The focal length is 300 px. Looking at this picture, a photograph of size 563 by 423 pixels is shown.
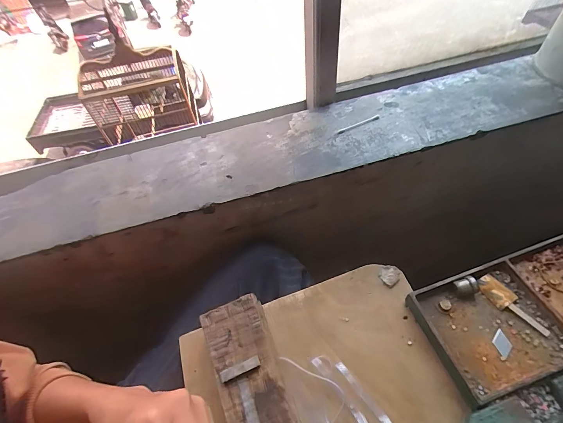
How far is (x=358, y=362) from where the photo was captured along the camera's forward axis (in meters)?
0.369

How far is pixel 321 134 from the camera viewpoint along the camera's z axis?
477mm

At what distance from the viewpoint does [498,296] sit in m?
0.374

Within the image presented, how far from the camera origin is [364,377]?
1.181 ft

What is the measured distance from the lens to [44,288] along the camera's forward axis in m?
0.431

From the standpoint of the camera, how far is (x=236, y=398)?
319 mm

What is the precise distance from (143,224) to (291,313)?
0.234 meters

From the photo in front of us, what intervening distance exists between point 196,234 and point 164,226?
5.1 centimetres

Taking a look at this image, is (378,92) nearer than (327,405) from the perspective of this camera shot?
No

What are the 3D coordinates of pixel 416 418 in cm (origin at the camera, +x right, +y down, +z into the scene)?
(14.9, 22.9, 33.3)

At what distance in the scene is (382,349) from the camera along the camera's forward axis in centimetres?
37.0

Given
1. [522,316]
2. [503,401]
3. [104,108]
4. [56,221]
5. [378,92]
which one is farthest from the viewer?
[104,108]

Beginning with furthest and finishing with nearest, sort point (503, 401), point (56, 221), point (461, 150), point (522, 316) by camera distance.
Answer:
point (461, 150)
point (56, 221)
point (522, 316)
point (503, 401)

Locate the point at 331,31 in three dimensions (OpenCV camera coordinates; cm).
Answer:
(7.1, -25.7, 43.0)

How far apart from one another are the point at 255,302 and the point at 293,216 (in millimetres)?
164

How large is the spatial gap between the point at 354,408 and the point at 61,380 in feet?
1.016

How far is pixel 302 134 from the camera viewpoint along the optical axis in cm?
48.1

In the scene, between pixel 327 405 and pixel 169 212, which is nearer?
pixel 327 405

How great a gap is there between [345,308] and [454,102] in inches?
14.68

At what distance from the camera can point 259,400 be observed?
315mm

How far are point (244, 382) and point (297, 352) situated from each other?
85 mm

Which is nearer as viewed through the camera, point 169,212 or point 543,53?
point 169,212

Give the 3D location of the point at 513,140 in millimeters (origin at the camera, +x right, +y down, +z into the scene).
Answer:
(378, -116, 489)
